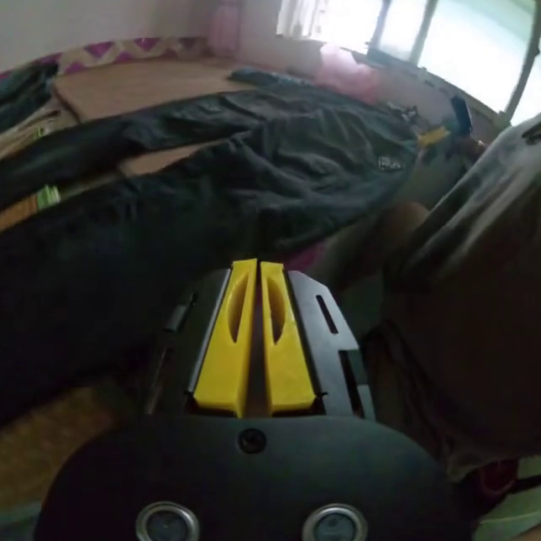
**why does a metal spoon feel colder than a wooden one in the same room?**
Metal conducts heat away from your hand faster than wood does.

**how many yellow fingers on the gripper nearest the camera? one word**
Two

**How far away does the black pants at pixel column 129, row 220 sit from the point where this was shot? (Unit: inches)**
~8.0 inches

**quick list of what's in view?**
Dark pants laid out flat, a gripper with yellow fingers, a person at the right, a window, and some pink items near the wall.

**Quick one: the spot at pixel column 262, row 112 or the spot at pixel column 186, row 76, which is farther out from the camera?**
the spot at pixel column 186, row 76

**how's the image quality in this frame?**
Soft and a bit blurry

